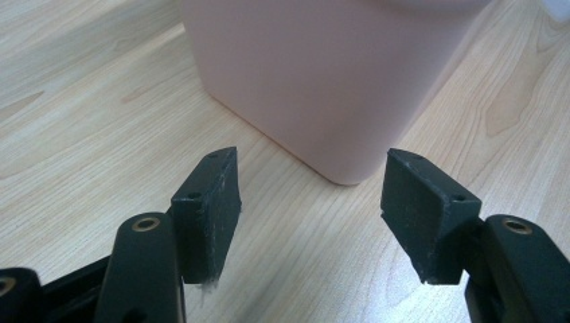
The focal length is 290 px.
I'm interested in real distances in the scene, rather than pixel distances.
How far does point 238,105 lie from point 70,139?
12.0cm

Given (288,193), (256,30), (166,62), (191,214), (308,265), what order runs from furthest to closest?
1. (166,62)
2. (288,193)
3. (308,265)
4. (256,30)
5. (191,214)

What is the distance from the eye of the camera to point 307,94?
14.2 centimetres

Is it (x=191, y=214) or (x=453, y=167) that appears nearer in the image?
(x=191, y=214)

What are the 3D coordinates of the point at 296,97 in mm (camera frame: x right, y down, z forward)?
(6, -33, 150)

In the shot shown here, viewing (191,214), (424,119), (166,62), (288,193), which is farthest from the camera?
(166,62)

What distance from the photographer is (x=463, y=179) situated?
19.5 centimetres

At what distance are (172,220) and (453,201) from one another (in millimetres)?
70

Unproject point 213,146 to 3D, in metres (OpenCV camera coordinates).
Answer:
(-0.050, -0.011, 0.203)

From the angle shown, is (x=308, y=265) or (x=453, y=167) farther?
(x=453, y=167)

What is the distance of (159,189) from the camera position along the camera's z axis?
18.5 centimetres

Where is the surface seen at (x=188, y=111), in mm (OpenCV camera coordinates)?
(-72, -38, 218)

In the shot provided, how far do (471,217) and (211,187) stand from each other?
0.067 m

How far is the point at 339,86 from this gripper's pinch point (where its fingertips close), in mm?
43

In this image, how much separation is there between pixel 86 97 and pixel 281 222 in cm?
17.8

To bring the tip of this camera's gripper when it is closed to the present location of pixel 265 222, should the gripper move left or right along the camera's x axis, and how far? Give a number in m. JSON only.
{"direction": "left", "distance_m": 0.021}

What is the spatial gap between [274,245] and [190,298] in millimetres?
52

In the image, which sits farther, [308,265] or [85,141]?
[85,141]

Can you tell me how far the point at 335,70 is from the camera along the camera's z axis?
11.9 centimetres

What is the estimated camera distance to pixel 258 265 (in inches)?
6.41

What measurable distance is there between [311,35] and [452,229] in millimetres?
85

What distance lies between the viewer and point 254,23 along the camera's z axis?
0.133 meters

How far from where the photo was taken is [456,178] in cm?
19.5

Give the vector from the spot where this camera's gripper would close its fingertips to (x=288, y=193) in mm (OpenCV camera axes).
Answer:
(-8, 12, 73)

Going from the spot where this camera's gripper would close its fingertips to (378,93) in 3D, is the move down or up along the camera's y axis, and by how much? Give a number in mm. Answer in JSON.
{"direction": "up", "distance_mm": 34}

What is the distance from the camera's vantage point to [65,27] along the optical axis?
26.3 centimetres

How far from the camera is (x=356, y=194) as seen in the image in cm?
18.7
